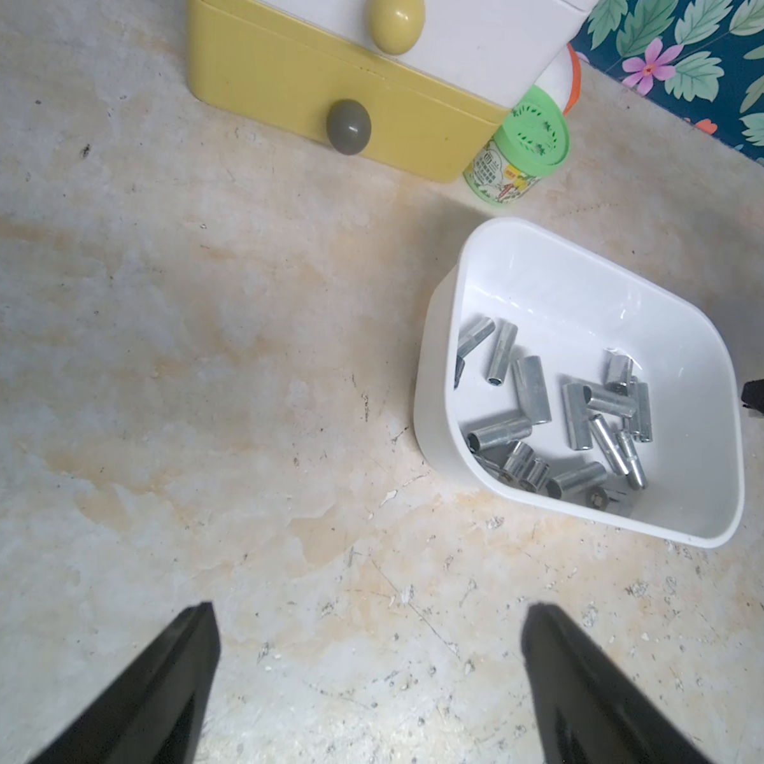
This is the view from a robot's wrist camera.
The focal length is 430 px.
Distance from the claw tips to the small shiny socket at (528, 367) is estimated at 254 millimetres.
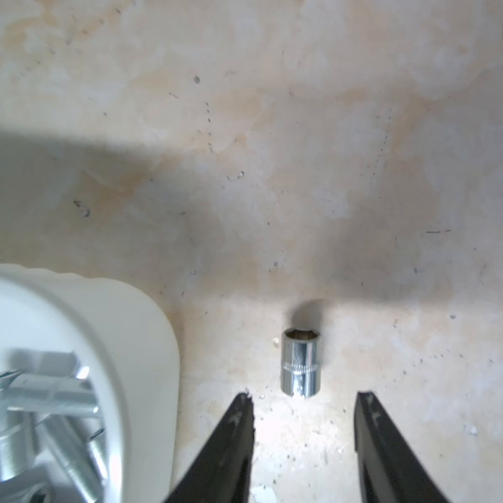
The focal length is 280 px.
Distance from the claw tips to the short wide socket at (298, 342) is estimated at 37 millimetres.
